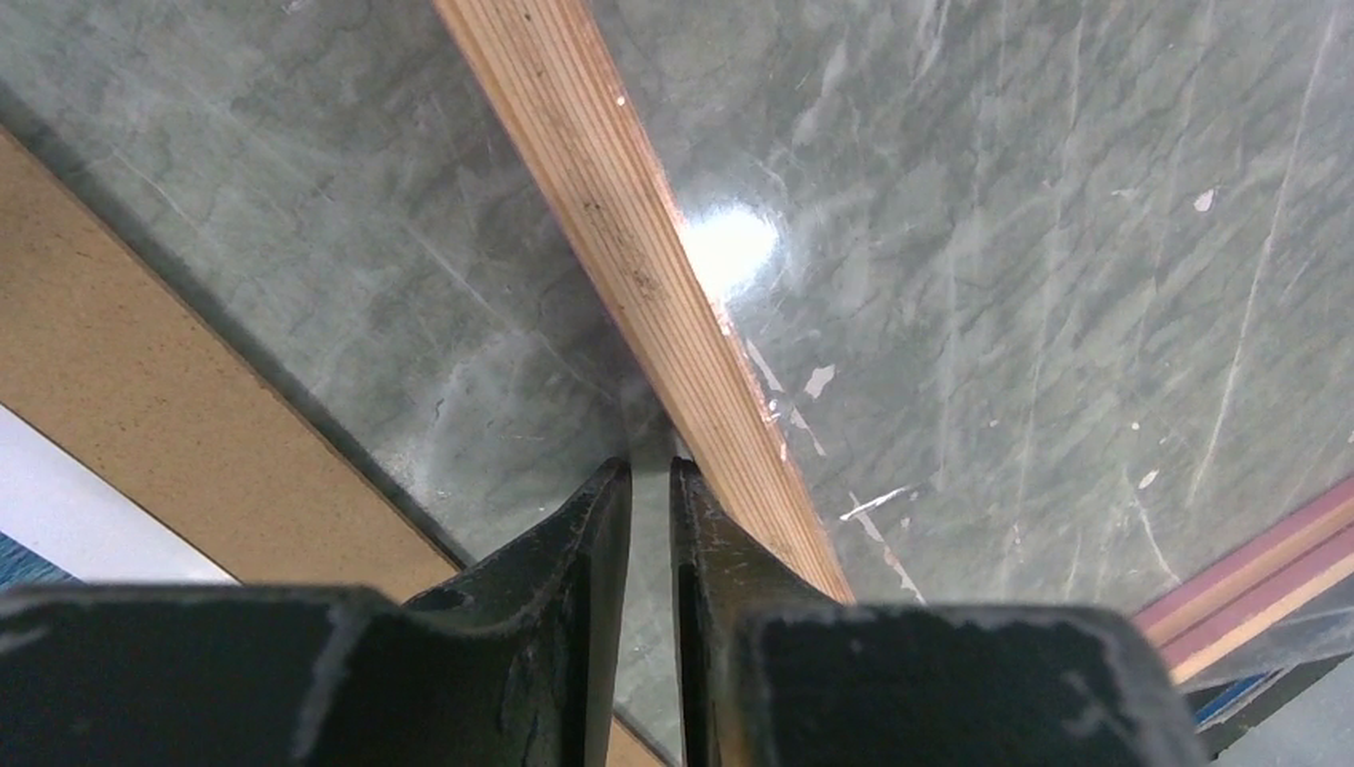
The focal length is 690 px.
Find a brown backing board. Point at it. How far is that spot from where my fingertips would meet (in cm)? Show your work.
Where the fingertips would meet: at (646, 469), depth ≈ 14.9 cm
Brown backing board: at (125, 379), depth ≈ 10.7 cm
Ahead = object depth - fingertip depth = 10.7 - 14.9 = -4.2 cm
Right of the fingertips ≈ -8.0 cm
Down from the fingertips ≈ -1.9 cm
Straight-line distance = √(ahead² + right² + down²) = √((-4.2)² + (-8.0)² + (-1.9)²) = 9.2 cm
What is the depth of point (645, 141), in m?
0.119
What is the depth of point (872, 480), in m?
0.180
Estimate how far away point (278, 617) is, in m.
0.033
